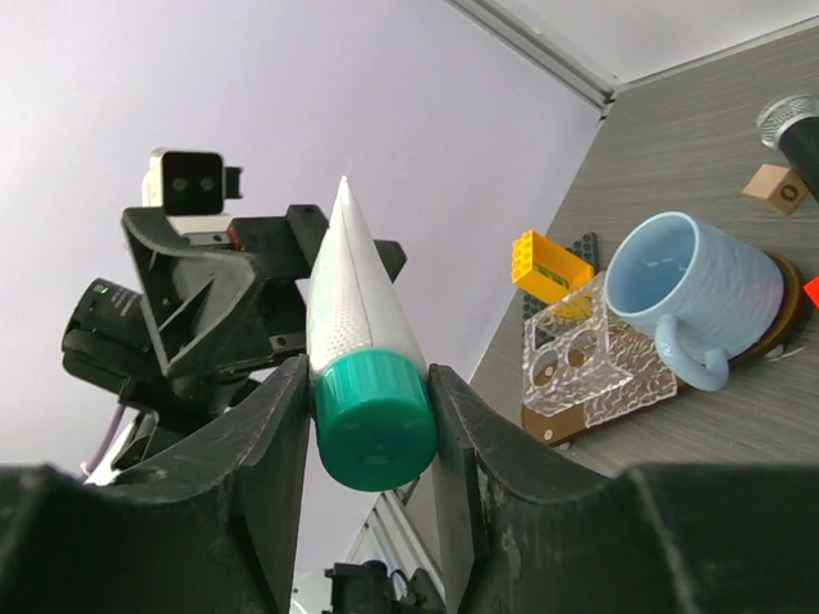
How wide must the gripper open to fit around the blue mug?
12.5 cm.

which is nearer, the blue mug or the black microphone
The blue mug.

